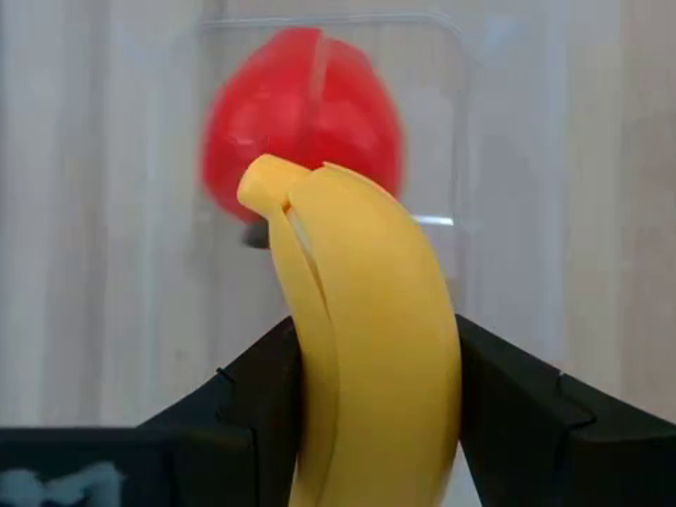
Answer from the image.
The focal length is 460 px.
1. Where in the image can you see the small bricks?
Small bricks not found.
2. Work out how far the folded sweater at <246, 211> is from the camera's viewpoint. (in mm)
Not in this picture.
